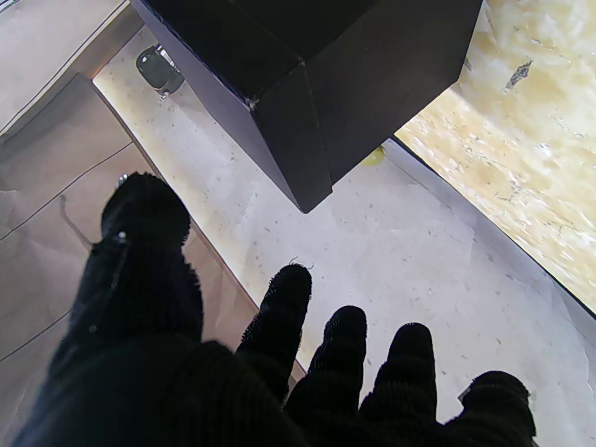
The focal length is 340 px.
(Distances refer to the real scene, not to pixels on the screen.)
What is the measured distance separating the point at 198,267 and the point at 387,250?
28.3cm

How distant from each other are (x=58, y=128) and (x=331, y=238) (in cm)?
62.5

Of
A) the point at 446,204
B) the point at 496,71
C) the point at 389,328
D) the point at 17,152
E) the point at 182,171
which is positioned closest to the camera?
the point at 496,71

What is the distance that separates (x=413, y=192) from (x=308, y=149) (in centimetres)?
34.6

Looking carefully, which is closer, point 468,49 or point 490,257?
point 468,49

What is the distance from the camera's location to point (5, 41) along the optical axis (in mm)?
738

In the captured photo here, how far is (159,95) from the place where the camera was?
69.3 cm

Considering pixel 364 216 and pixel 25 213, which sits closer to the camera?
pixel 364 216

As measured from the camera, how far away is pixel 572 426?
39.7 centimetres

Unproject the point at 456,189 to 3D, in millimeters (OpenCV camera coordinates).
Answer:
(213, -46, 458)

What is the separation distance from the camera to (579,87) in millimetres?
206

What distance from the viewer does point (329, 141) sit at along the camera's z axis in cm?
22.3

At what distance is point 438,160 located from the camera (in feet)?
1.439

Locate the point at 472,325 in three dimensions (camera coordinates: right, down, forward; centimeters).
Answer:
(23.2, 13.5, 44.6)

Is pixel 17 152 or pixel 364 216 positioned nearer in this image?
pixel 364 216

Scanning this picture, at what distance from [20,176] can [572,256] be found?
906 mm

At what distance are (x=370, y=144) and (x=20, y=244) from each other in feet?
2.150

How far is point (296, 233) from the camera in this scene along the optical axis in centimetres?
51.5

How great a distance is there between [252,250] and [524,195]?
13.84 inches

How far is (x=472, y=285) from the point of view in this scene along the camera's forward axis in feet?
1.512

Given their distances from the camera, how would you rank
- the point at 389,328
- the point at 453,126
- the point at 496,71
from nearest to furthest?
the point at 496,71 < the point at 453,126 < the point at 389,328

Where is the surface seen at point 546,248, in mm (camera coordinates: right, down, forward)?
(273, 27, 370)

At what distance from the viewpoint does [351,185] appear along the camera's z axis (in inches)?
20.96
